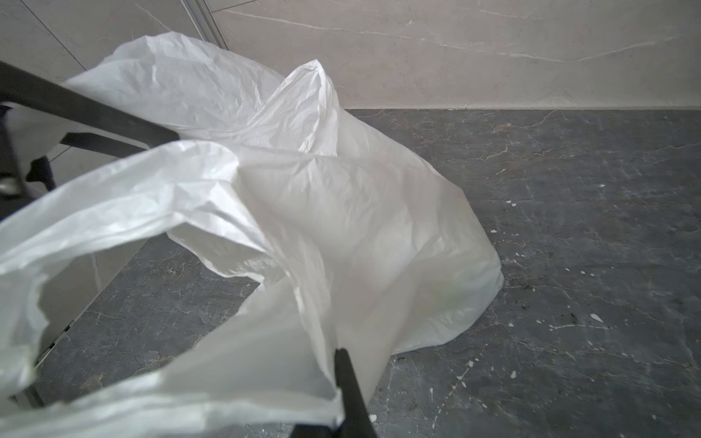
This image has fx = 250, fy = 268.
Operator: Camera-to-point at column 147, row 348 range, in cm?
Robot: Approx. 37.1 cm.
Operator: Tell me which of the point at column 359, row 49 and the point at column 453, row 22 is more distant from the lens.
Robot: The point at column 359, row 49.
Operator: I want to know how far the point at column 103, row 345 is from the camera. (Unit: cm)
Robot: Approx. 39.8 cm.
